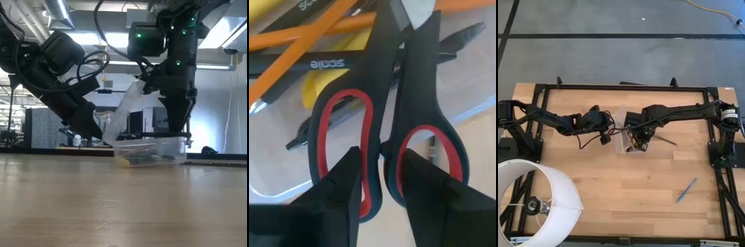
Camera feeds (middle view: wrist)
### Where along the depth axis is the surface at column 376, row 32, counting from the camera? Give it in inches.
Somewhere near 3.6 inches.

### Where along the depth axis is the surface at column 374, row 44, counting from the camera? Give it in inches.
Somewhere near 3.6 inches.

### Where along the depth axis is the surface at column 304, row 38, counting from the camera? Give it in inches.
Somewhere near 4.6 inches.

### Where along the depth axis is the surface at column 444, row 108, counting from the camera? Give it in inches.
Somewhere near 6.5 inches.

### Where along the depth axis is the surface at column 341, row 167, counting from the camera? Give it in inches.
Somewhere near 3.2 inches.

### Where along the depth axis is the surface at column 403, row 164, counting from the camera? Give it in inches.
Somewhere near 3.7 inches.

